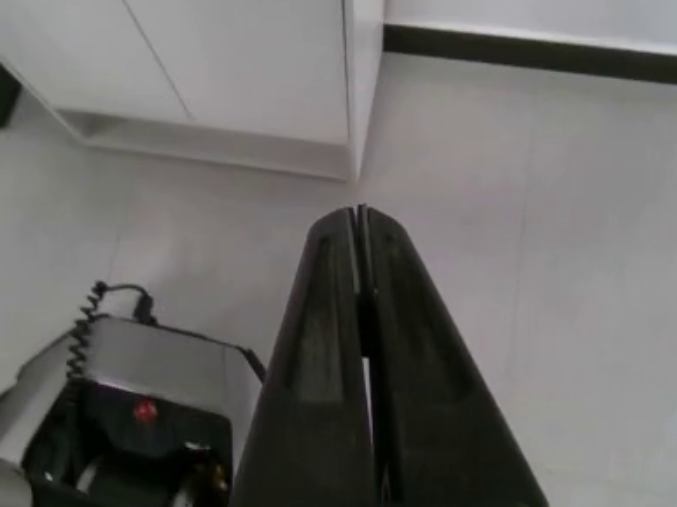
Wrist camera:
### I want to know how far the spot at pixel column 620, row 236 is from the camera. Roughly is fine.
Around 99cm.

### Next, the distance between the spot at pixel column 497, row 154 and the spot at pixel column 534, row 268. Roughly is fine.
Somewhere around 21cm.

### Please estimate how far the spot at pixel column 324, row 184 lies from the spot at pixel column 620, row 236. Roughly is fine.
I'd say 51cm.

